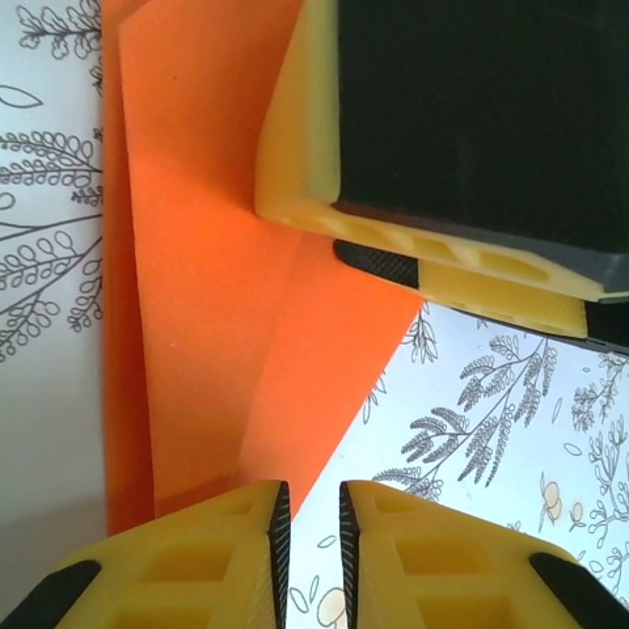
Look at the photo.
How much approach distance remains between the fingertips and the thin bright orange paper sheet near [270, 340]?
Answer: 0.8 inches
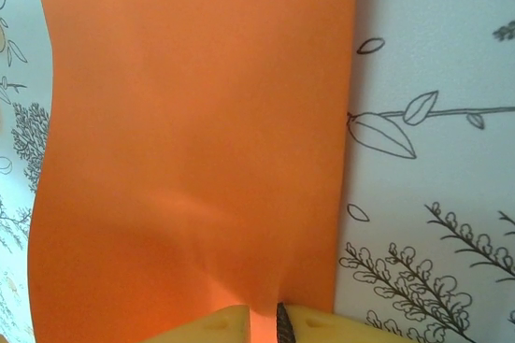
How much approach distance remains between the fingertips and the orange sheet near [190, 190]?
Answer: 0.6 inches
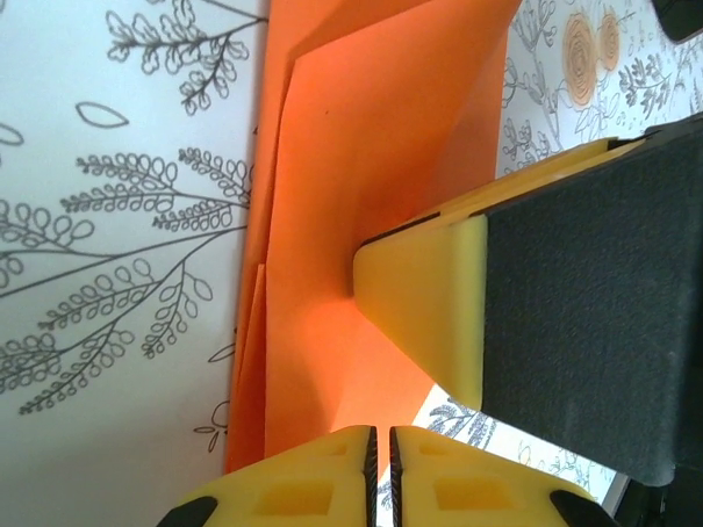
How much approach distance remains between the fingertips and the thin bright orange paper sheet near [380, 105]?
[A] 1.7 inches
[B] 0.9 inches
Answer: A
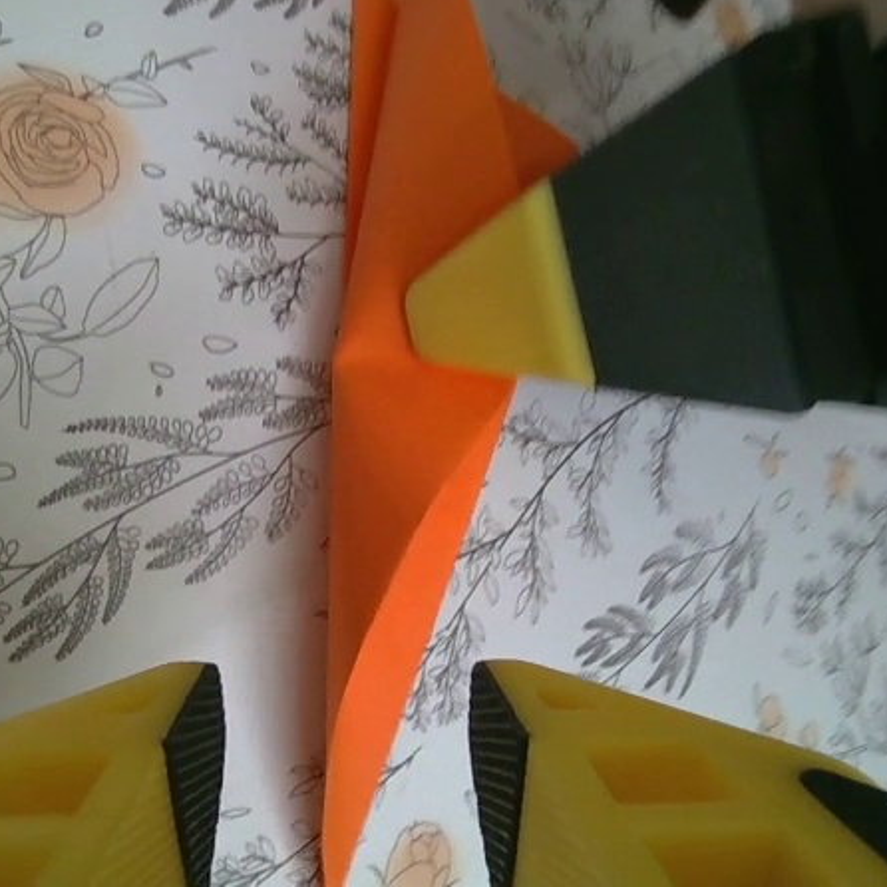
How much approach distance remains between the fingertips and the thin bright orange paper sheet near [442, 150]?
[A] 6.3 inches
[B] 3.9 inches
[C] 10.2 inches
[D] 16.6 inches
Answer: B
